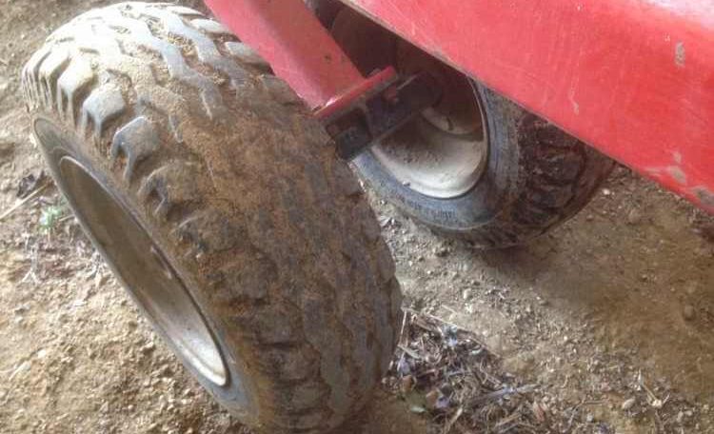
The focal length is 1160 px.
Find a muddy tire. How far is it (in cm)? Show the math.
Pixel: (505, 182)
Edge pixels: (382, 195), (612, 161)
Apparent size = sqrt((612 - 382)**2 + (195 - 161)**2) = 232 px
Actual size ~ 41.6 cm
Distance = focal length * actual size / apparent size = 1160 * 41.6 / 232 = 208.0 cm
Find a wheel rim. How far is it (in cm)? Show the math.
Pixel: (142, 268)
Edge pixels: (60, 158), (226, 383)
Apparent size = sqrt((226 - 60)**2 + (383 - 158)**2) = 280 px
Actual size ~ 49.2 cm
Distance = focal length * actual size / apparent size = 1160 * 49.2 / 280 = 203.8 cm
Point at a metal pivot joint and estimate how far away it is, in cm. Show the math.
Pixel: (380, 112)
Edge pixels: (333, 139), (435, 81)
Apparent size = sqrt((435 - 333)**2 + (139 - 81)**2) = 117 px
Actual size ~ 19.4 cm
Distance = focal length * actual size / apparent size = 1160 * 19.4 / 117 = 192.3 cm
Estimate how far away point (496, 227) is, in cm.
220.1
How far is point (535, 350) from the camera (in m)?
2.19
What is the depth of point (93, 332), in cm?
223.2
